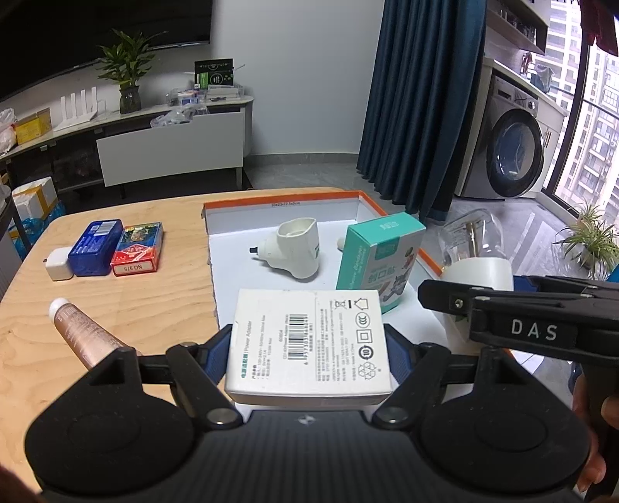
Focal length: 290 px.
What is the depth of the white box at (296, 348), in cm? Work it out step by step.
Actual size ≈ 7.3 cm
Opposite edges: (229, 348), (386, 349)
Size in the image = √((386 - 229)² + (349 - 348)²) = 157 px
Depth = focal length × actual size / size in the image = 290 × 7.3 / 157 = 13.5 cm
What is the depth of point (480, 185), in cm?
156.8
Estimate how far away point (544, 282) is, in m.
0.152
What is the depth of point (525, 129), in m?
1.049
